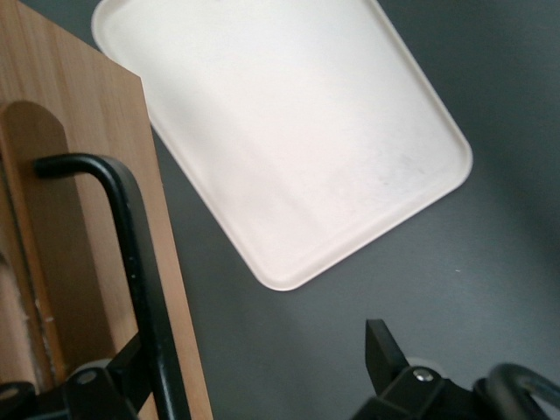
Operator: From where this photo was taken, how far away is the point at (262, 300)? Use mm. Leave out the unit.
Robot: 403
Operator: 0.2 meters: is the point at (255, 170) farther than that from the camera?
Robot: Yes.
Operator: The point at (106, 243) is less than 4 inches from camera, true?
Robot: No.
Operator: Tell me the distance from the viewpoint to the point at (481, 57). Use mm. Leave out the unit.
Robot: 349
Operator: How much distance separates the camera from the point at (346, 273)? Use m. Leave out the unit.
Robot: 0.390
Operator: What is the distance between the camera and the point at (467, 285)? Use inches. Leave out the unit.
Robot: 14.9
